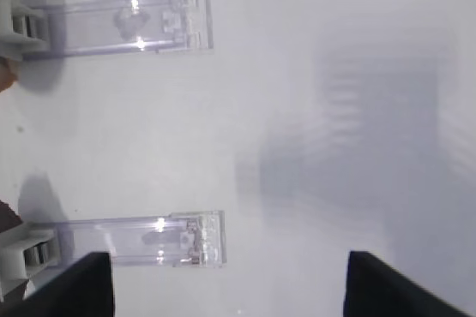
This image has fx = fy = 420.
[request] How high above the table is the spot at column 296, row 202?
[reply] 0 mm
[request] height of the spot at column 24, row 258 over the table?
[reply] 41 mm
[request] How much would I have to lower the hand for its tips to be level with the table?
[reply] 168 mm
